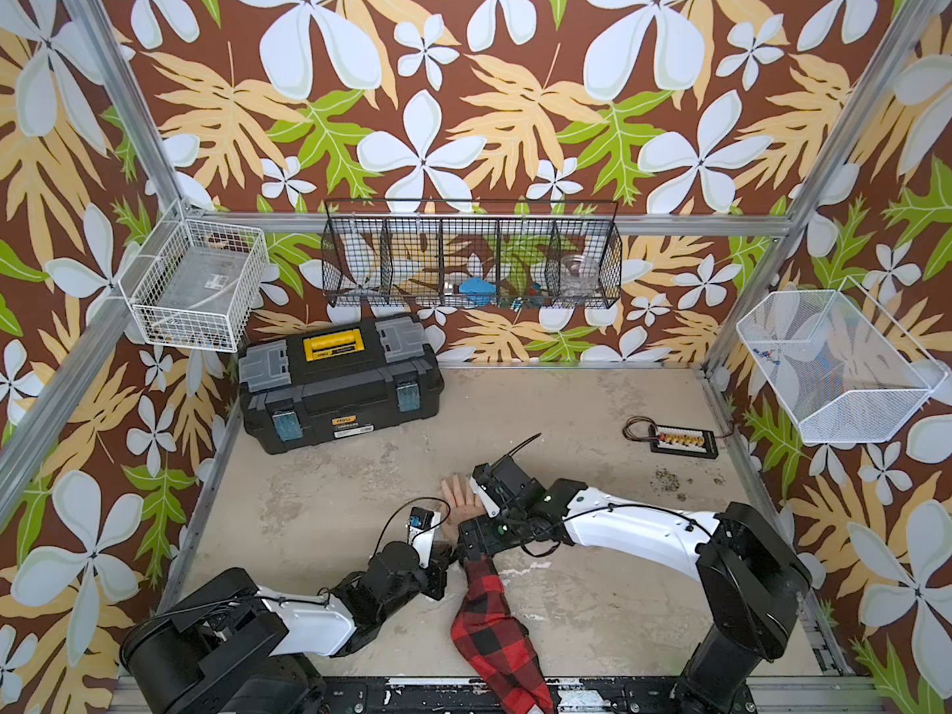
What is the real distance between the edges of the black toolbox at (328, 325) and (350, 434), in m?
0.244
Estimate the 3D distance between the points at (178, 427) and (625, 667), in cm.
93.4
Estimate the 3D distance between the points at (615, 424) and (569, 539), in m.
0.555
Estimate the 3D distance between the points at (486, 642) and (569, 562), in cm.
23.6
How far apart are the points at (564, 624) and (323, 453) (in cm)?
60.3
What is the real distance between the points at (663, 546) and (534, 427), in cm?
61.1
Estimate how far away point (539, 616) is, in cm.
85.2
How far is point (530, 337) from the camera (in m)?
1.209
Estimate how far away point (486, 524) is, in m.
0.789
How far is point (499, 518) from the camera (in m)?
0.779
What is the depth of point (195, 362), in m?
1.027
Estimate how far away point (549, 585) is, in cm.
88.4
